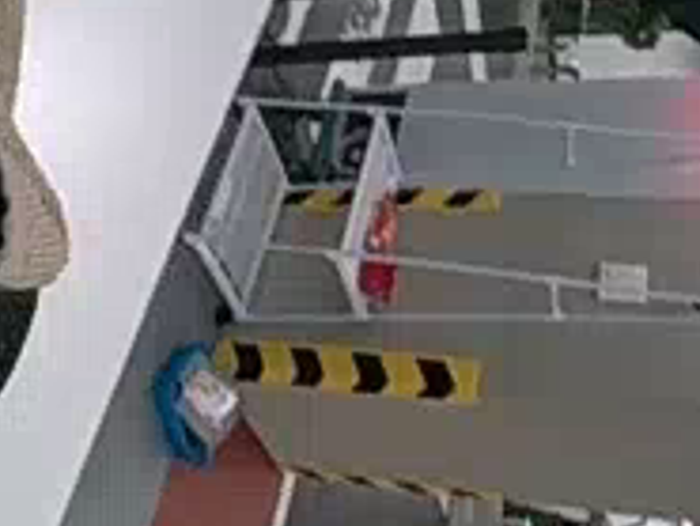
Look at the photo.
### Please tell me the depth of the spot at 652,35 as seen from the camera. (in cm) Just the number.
1061.9

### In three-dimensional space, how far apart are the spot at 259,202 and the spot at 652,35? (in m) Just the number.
9.387

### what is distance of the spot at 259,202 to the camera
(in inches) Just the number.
103.2

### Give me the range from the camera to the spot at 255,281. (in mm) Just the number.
2592

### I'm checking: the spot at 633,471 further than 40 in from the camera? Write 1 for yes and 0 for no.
1

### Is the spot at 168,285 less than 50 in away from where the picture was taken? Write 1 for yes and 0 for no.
0

